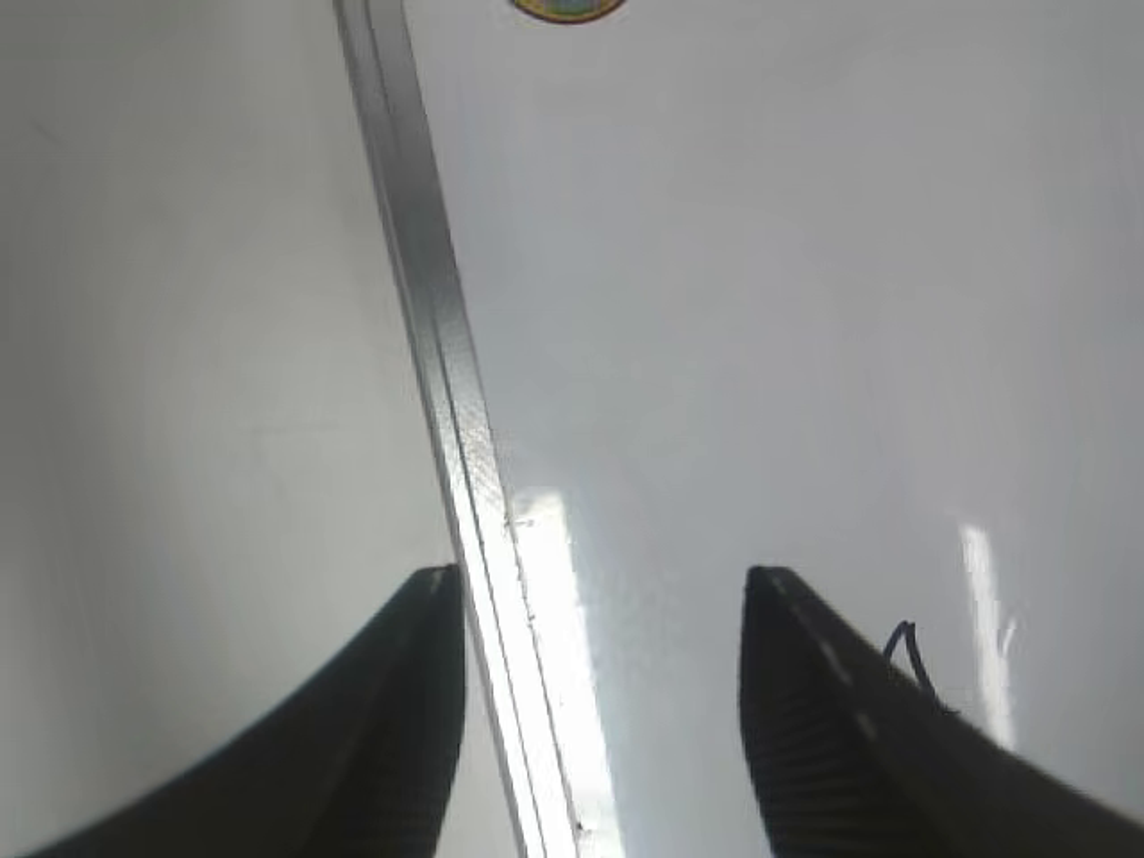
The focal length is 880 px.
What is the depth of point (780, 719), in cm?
10.4
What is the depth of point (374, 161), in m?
0.259
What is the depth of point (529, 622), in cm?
28.6
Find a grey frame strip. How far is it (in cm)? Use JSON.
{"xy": [376, 31], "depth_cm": 25.2}
